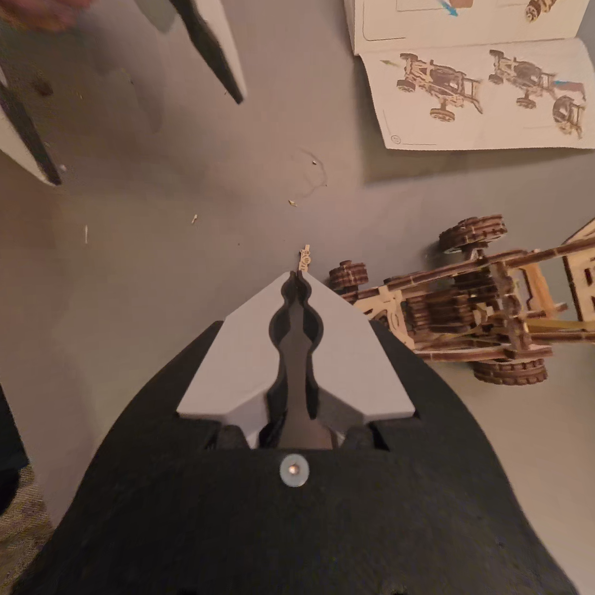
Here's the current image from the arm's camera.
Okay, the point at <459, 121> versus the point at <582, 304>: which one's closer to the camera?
The point at <582, 304>.
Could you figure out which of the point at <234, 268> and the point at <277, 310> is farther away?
The point at <234, 268>.
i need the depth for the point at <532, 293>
About 12.1 centimeters.
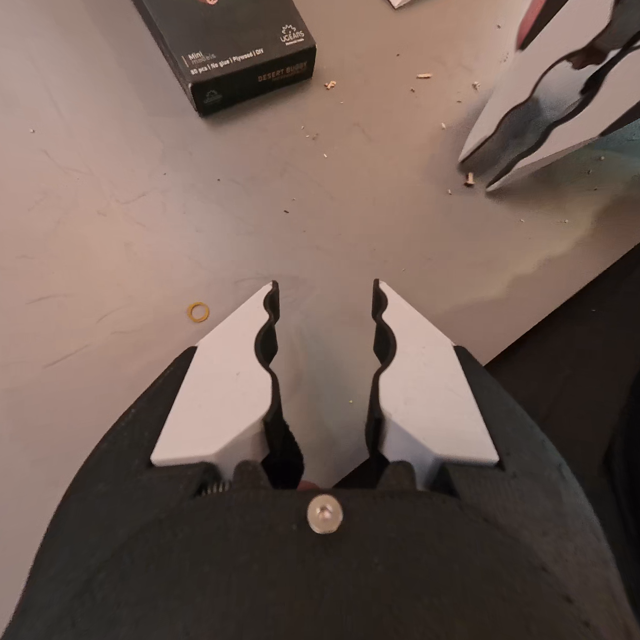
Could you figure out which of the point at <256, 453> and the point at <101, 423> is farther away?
The point at <101, 423>.
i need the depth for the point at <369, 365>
About 19.7 centimeters.
